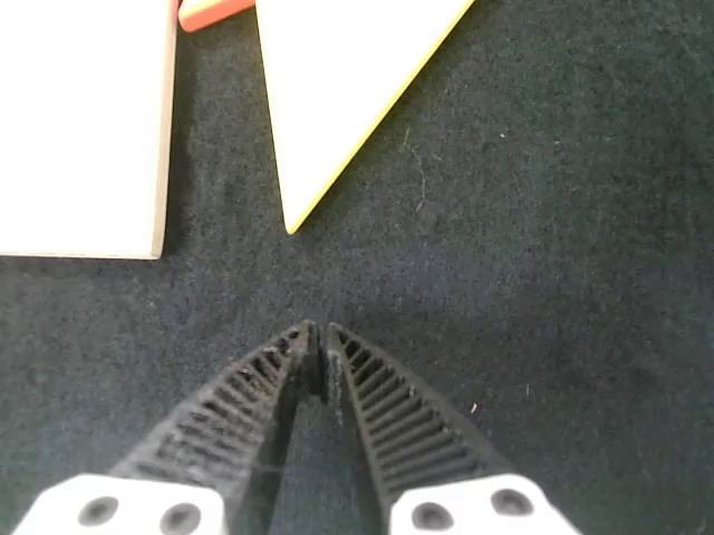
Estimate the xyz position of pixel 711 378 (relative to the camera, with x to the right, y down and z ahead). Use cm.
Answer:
(10.1, 3.3, 14.2)

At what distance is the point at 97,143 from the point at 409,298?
0.098m

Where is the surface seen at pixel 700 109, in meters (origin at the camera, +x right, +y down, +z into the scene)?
(0.101, -0.044, 0.147)

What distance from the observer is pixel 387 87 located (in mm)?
145

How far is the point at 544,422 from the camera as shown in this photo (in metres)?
0.144

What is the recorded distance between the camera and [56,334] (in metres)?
0.142

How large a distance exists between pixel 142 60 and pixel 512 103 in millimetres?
107

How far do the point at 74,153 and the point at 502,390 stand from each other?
0.137 metres

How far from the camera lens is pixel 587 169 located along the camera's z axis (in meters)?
0.149

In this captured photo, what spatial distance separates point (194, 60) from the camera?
0.485ft

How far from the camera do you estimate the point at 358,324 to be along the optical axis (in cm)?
14.5

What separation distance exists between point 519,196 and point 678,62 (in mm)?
64

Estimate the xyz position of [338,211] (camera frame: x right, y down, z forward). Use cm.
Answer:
(-0.3, -1.4, 14.7)

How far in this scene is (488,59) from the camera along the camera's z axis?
0.151 metres

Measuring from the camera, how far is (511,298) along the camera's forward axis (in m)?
0.146

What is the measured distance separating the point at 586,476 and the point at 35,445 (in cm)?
15.3

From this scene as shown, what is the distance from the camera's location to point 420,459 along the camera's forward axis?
0.281ft

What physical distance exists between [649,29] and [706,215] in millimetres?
58
